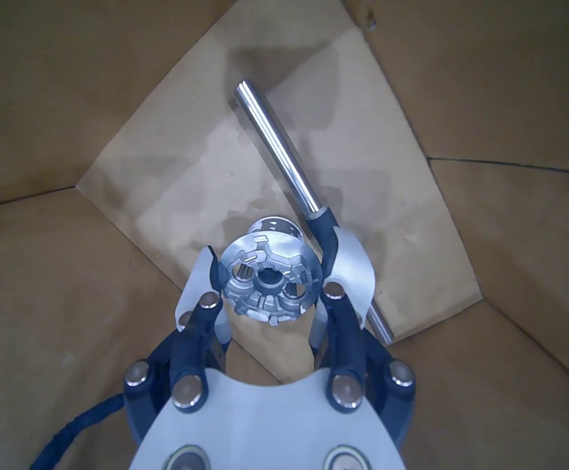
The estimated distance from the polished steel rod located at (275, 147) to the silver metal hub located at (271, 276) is 3.1in.
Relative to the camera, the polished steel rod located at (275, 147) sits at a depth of 5.2in.
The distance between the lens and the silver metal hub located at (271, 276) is 4.8in.
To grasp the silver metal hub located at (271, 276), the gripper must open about 2.1in.
